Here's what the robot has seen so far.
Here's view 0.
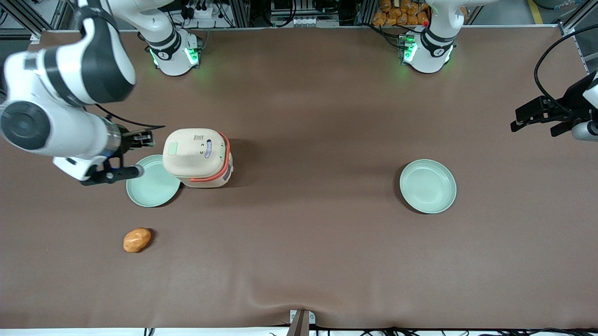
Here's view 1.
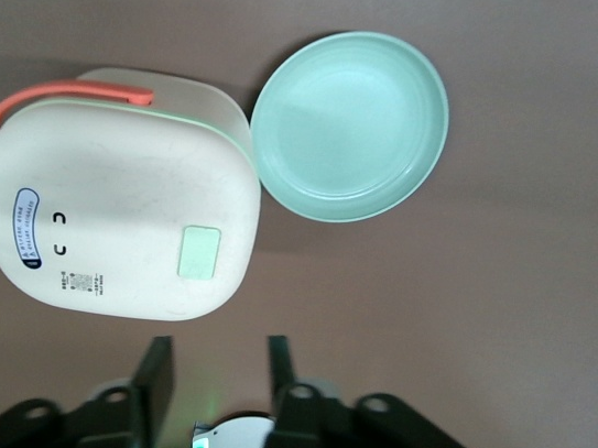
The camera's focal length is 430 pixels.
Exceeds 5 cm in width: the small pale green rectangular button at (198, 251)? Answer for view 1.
no

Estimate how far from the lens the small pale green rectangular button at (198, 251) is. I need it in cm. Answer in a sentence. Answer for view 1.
By my estimate, the small pale green rectangular button at (198, 251) is 29 cm from the camera.

